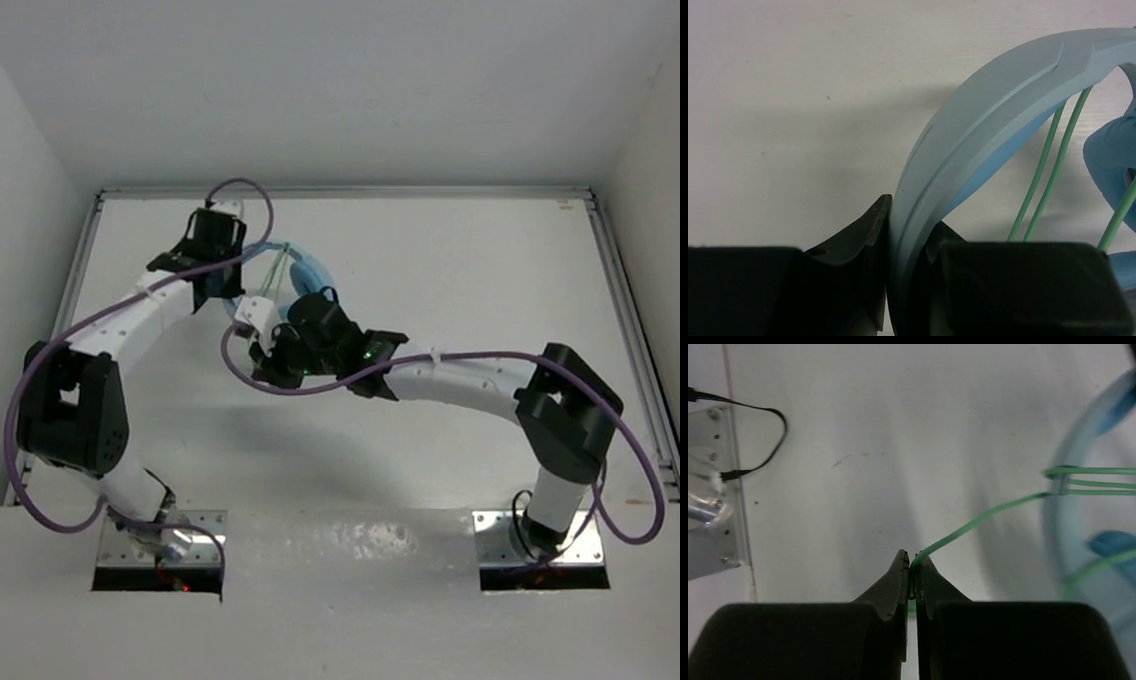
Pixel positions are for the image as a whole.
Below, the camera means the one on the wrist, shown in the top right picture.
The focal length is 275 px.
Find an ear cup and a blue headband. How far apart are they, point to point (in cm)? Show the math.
Ear cup: at (1108, 161), depth ≈ 14.9 cm
Blue headband: at (989, 119), depth ≈ 7.5 cm
Offset across the image ≈ 8.7 cm
Depth offset = 14.9 - 7.5 = 7.4 cm
Distance = sqrt(offset across the image^2 + depth offset^2) = sqrt(8.7^2 + 7.4^2) = 11.4 cm
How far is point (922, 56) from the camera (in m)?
0.255
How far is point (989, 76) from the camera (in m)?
0.085
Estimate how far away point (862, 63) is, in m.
0.259
